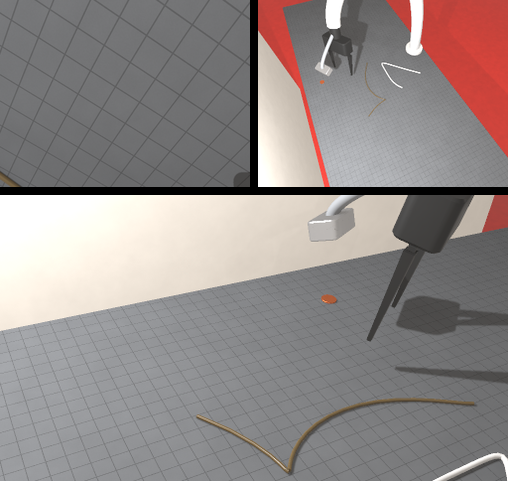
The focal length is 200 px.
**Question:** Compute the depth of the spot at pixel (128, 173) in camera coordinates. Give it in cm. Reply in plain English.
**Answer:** From where the picture was taken, the spot at pixel (128, 173) is about 14.4 cm away.

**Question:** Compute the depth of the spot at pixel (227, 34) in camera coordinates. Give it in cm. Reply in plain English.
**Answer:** From where the picture was taken, the spot at pixel (227, 34) is about 10.6 cm away.

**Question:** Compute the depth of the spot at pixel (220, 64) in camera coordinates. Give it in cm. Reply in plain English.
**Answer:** From where the picture was taken, the spot at pixel (220, 64) is about 11.1 cm away.

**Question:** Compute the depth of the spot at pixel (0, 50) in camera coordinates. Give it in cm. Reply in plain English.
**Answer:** From where the picture was taken, the spot at pixel (0, 50) is about 13.5 cm away.

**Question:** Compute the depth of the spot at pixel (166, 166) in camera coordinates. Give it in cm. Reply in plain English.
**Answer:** From where the picture was taken, the spot at pixel (166, 166) is about 13.6 cm away.

